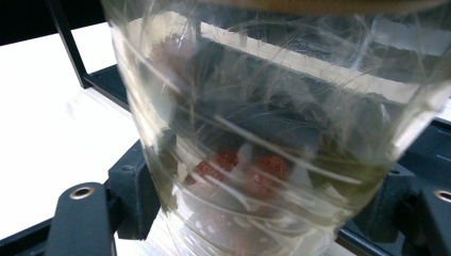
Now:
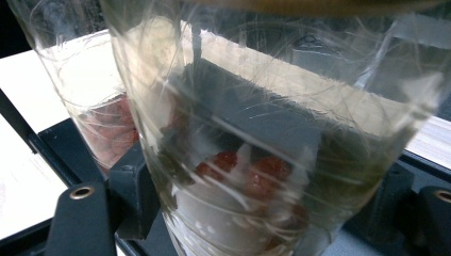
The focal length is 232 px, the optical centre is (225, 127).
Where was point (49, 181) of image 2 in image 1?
[99, 102]
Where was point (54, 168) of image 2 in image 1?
[105, 90]
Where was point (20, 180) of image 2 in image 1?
[79, 102]
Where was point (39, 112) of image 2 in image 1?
hidden
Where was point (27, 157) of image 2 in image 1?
[80, 91]
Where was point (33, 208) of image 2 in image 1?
[92, 114]
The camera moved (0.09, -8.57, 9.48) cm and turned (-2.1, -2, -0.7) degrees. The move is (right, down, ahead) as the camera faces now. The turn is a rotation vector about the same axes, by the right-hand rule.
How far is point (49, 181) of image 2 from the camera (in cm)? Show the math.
Same point in image 1: (99, 102)
Lens distortion: small
With the camera's turn undone = (99, 102) rotated by (2.1, 2, 0.7) degrees = (109, 92)
Parallax in y = 92 - 181 = -89 px
Pixels from centre = 92 - 127 = -35 px
Depth = (focal length * move down - pixels from centre * move ahead) / parallax = (232 * (-8.57) - (-35) * 9.48) / (-89) = (-1988.24 - (-331.8)) / (-89) = -1656.44 / (-89) = 18.6 cm
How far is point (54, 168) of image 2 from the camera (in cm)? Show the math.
Same point in image 1: (105, 90)
Lens distortion: small
With the camera's turn undone = (105, 90) rotated by (2.1, 2, 0.7) degrees = (115, 81)
Parallax in y = 81 - 168 = -87 px
Pixels from centre = 81 - 127 = -46 px
Depth = (focal length * move down - pixels from centre * move ahead) / parallax = (232 * (-8.57) - (-46) * 9.48) / (-87) = (-1988.24 - (-436.08)) / (-87) = -1552.16 / (-87) = 17.8 cm
